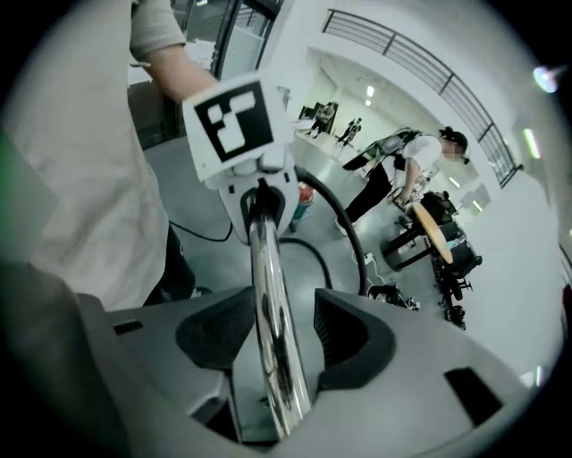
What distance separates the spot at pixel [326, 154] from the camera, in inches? Measured from the camera, the spot at pixel [326, 154] is 139.2 inches away.
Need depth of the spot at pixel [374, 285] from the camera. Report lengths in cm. The camera sees the spot at pixel [374, 285] at a depth of 119.3 centimetres.
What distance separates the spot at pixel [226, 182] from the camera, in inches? The spot at pixel [226, 182] sits 5.9 inches from the camera.
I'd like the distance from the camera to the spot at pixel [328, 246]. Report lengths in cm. The spot at pixel [328, 246] has a depth from the camera of 143.9 centimetres.
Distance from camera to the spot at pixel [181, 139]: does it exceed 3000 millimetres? no
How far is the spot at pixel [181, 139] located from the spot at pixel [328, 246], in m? A straight line from the spot at pixel [181, 139] to the spot at pixel [328, 246] would be 2.888 metres long.
